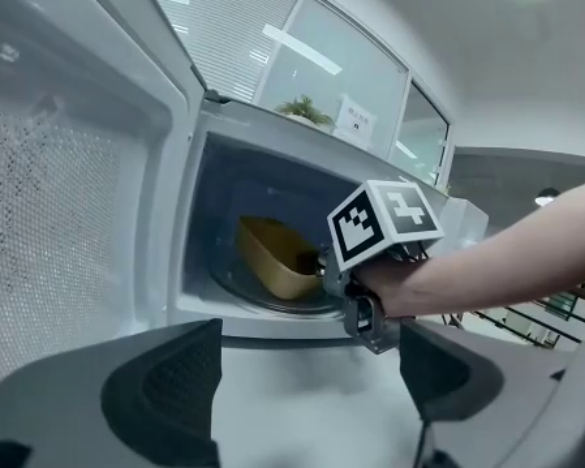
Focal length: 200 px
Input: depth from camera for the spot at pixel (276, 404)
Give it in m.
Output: It's roughly 0.154 m from the lens.
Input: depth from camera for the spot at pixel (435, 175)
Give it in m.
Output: It's roughly 1.842 m from the lens.
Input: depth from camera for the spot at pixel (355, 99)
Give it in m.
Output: It's roughly 1.172 m from the lens.
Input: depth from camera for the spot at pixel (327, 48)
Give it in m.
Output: It's roughly 0.995 m from the lens.
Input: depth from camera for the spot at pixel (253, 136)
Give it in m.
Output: It's roughly 0.168 m from the lens.
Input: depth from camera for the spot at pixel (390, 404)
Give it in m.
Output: It's roughly 0.164 m from the lens.
